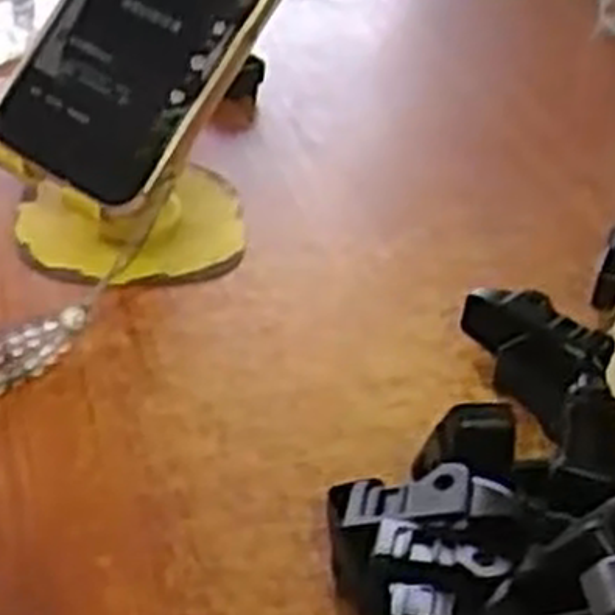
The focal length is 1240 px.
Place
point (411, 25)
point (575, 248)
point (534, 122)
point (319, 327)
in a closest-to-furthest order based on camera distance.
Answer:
point (319, 327) → point (575, 248) → point (534, 122) → point (411, 25)

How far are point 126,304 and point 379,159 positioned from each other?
0.173 m

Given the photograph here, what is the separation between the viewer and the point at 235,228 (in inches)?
20.06

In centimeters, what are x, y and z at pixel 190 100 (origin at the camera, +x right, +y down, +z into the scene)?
(-4.3, -7.6, 44.7)

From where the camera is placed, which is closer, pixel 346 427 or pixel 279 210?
pixel 346 427

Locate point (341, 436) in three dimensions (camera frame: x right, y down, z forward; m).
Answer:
(0.011, 0.043, 0.420)

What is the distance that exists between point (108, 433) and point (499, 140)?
0.934 feet

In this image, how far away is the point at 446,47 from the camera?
0.713 metres

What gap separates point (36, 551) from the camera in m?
0.365

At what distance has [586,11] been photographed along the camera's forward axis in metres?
0.745

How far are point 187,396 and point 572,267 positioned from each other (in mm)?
184

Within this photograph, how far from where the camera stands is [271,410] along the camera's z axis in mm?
429

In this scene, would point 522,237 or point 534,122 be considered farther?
point 534,122

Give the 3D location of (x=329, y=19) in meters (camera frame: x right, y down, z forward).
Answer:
(0.013, -0.164, 0.696)

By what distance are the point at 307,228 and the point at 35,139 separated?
0.126m

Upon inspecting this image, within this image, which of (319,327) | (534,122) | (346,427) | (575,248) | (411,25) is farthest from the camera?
(411,25)

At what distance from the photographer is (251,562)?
373 millimetres

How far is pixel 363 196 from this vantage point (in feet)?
1.816

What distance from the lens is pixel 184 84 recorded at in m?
0.444

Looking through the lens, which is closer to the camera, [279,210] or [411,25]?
[279,210]

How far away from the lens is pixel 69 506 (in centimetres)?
38.2

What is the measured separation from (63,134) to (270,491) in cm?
15.6

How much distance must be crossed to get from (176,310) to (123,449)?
0.241ft
